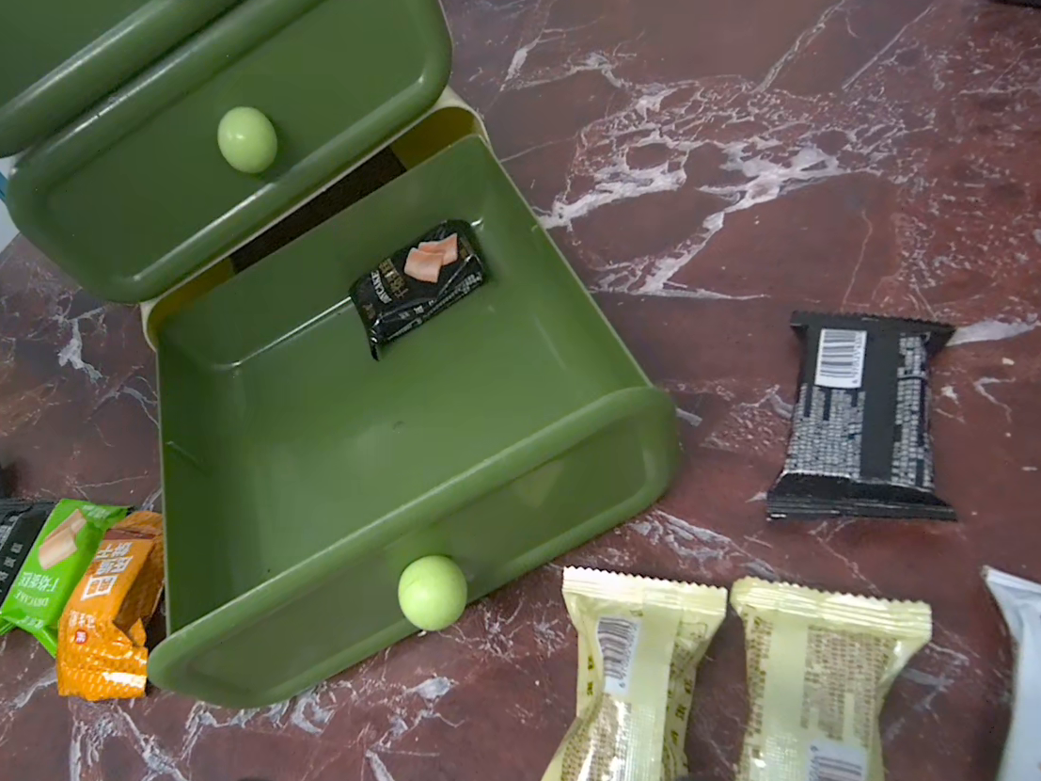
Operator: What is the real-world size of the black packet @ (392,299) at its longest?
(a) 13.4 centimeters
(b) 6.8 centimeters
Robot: b
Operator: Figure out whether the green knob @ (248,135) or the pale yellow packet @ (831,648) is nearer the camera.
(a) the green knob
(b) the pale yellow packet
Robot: b
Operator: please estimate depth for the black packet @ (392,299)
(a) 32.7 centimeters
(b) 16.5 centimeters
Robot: a
